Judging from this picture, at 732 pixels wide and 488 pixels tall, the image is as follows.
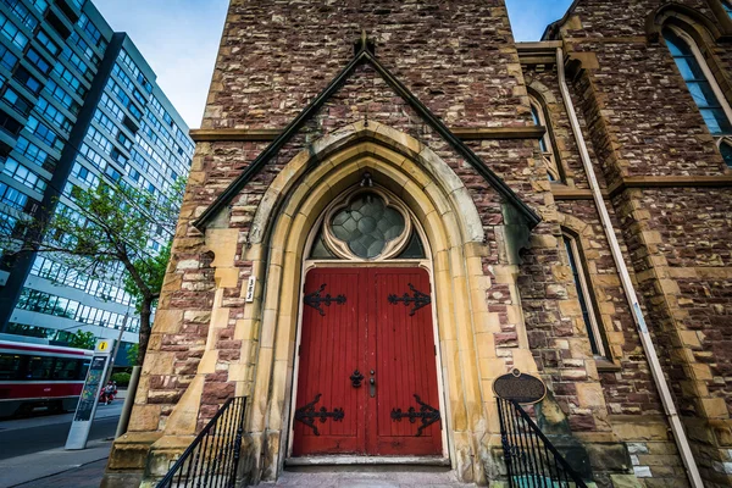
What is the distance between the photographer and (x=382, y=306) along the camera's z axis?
4.88m

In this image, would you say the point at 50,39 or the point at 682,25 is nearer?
the point at 682,25

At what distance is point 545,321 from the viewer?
4.48 metres

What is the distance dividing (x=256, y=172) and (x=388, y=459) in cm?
443

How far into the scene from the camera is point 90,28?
33.7 m

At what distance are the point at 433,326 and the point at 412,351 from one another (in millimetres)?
492

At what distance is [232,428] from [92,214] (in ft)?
32.8

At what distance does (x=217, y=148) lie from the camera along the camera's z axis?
5.52 meters

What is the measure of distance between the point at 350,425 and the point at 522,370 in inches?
91.9

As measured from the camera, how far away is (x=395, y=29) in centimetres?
685

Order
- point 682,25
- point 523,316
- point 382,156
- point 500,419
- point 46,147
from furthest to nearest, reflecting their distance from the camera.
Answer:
point 46,147 > point 682,25 > point 382,156 > point 523,316 > point 500,419

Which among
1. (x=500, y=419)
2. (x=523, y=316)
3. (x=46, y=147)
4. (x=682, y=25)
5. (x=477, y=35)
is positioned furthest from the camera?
(x=46, y=147)

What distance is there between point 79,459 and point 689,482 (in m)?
11.6

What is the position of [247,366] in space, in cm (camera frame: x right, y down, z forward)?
(-147, 152, 396)

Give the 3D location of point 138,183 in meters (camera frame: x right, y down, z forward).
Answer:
(-28.44, -7.55, 40.06)

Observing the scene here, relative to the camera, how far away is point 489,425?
3.73m

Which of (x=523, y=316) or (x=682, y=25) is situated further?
(x=682, y=25)

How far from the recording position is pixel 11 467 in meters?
6.04

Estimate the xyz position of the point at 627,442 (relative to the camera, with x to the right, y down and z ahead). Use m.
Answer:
(4.31, 3.26, 5.28)

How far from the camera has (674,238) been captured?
605 centimetres

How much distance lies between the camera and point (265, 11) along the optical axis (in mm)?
7070

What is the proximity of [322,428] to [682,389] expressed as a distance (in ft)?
19.6
